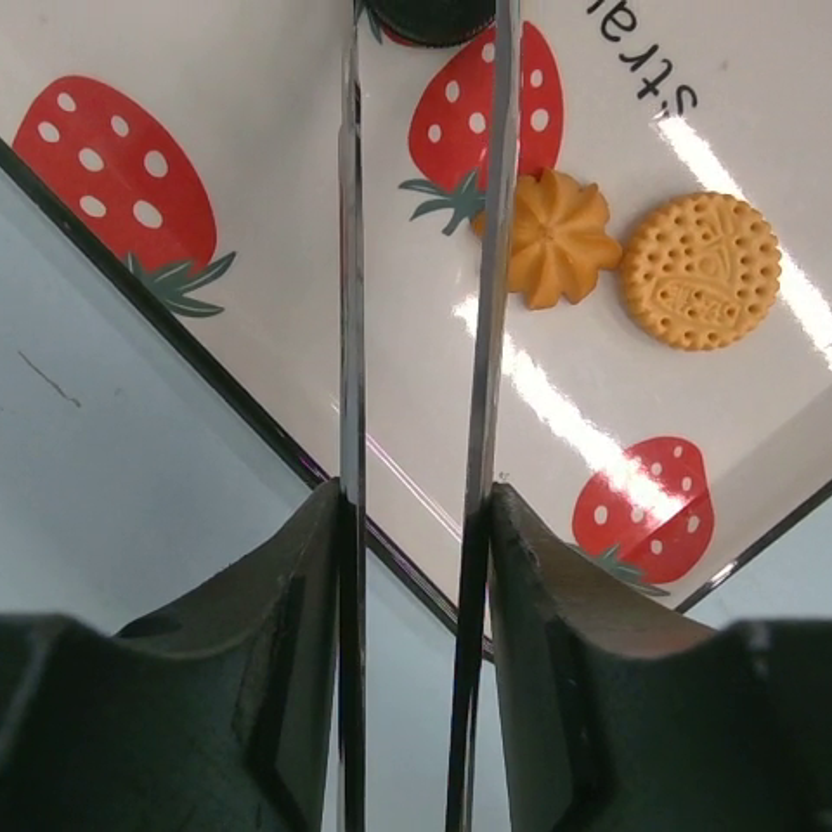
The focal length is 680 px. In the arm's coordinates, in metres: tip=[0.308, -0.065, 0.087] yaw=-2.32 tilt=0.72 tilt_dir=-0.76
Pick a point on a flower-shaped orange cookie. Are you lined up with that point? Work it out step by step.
Flower-shaped orange cookie: pixel (564, 247)
Spot straight below the gripper: (418, 437)
Offset right in the image ≈ 0.044 m
Offset up in the image ≈ 0.060 m
Image right, in the arm's axes = (cos(yaw), sin(yaw)) = (cos(-2.32), sin(-2.32)) = (-0.681, -0.732)
Image up, in the arm's axes = (-sin(yaw), cos(yaw)) = (0.732, -0.681)
Move = offset right · image right + offset up · image up = 0.044 · (-0.681, -0.732) + 0.060 · (0.732, -0.681) = (0.014, -0.073) m
Target = tip + move = (0.308, -0.065) + (0.014, -0.073) = (0.322, -0.138) m
Length of the move = √(0.014² + (-0.073)²) = 0.074 m
Lined up (within 0.02 m)? 0.074 ≥ 0.02, so no
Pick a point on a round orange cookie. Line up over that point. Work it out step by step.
Round orange cookie: pixel (702, 259)
Spot straight below the gripper: (418, 437)
Offset right in the image ≈ 0.087 m
Offset up in the image ≈ 0.056 m
Image right, in the arm's axes = (cos(yaw), sin(yaw)) = (cos(-2.32), sin(-2.32)) = (-0.681, -0.732)
Image up, in the arm's axes = (-sin(yaw), cos(yaw)) = (0.732, -0.681)
Move = offset right · image right + offset up · image up = 0.087 · (-0.681, -0.732) + 0.056 · (0.732, -0.681) = (-0.018, -0.102) m
Target = tip + move = (0.308, -0.065) + (-0.018, -0.102) = (0.290, -0.167) m
Length of the move = √((-0.018)² + (-0.102)²) = 0.104 m
Lined up already (within 0.02 m)? 0.104 ≥ 0.02, so no
